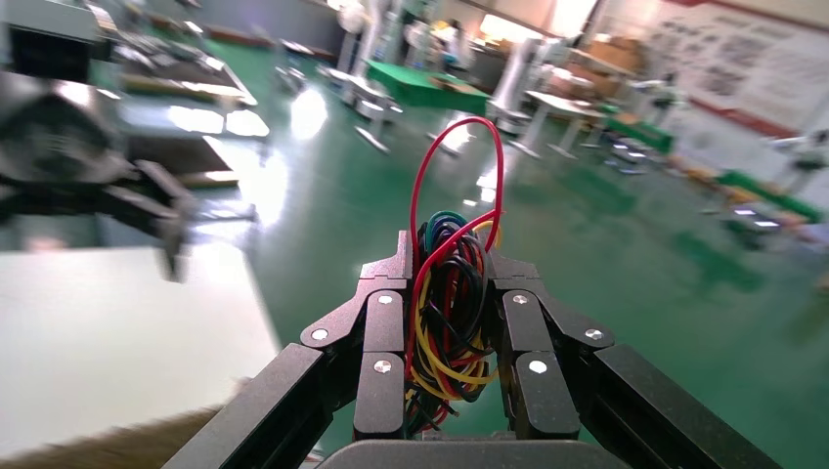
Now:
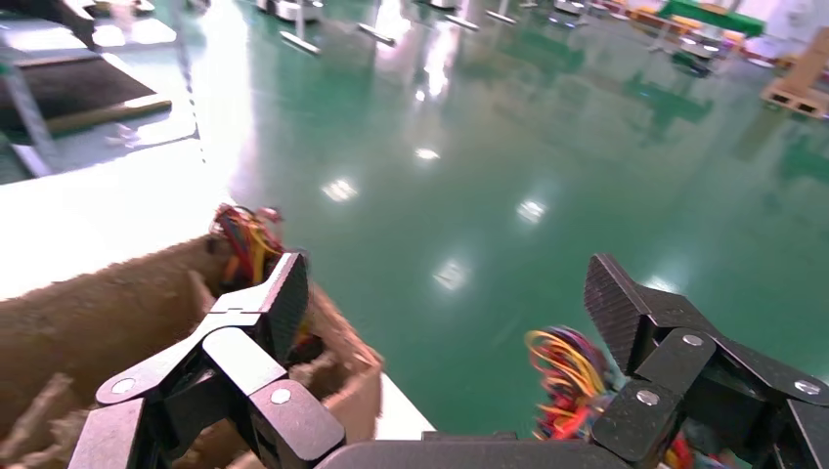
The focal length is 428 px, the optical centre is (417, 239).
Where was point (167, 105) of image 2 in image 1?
[233, 183]
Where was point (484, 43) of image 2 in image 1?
[541, 171]
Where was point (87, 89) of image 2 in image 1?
[176, 156]
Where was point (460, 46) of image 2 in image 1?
[518, 169]
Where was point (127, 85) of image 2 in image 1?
[208, 158]
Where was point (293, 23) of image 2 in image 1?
[370, 121]
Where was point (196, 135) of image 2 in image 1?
[251, 217]
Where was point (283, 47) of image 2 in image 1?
[356, 140]
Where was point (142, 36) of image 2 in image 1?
[237, 127]
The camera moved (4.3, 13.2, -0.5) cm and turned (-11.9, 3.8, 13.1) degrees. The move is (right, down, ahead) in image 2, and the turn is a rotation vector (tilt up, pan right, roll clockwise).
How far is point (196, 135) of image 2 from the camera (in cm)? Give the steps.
In image 1: (251, 217)
Lens distortion: small
With the camera's turn undone = (251, 217) rotated by (11.9, -3.8, -13.1) degrees = (202, 169)
Parallax in y = 169 - 135 = 34 px
Pixels from centre = 169 - 239 = -70 px
Depth = (focal length × move down - pixels from centre × move ahead) / parallax = (428 × 13.2 - (-70) × (-0.5)) / 34 = (5649.6 - 35) / 34 = 5614.6 / 34 = 165.1 cm
